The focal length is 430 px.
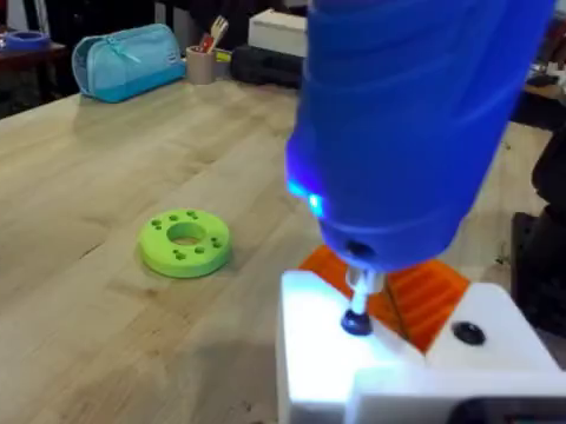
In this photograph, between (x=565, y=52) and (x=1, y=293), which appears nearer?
(x=1, y=293)

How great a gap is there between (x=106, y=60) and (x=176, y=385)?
570 millimetres

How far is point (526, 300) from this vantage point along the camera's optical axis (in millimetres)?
402

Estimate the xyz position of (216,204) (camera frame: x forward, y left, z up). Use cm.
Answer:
(50.6, 7.9, 0.9)

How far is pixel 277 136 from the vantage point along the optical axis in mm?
685

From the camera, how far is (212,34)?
85.4 cm

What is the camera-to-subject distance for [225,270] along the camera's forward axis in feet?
1.355

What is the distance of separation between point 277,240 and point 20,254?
0.828ft

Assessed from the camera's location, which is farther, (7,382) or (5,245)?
(5,245)

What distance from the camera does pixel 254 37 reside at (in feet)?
2.952

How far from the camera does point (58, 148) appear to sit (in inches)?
22.41

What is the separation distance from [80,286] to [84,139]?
0.994 feet

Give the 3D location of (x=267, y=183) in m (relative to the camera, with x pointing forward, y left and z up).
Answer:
(0.561, 0.021, 0.038)

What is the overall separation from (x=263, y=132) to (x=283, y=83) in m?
0.229

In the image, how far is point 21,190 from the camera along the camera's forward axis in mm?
480

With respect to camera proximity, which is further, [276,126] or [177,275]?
[276,126]

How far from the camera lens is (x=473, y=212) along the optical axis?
0.560 m

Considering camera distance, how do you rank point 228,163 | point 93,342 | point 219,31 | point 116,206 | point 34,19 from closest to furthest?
point 93,342 < point 116,206 < point 228,163 < point 219,31 < point 34,19

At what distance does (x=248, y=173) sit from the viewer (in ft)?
1.891

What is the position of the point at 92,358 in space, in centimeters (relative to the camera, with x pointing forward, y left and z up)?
(31.5, 14.4, -11.1)

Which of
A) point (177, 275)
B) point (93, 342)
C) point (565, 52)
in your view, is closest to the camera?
point (93, 342)

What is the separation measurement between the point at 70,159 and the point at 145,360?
0.341 meters

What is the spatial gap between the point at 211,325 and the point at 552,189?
311 mm
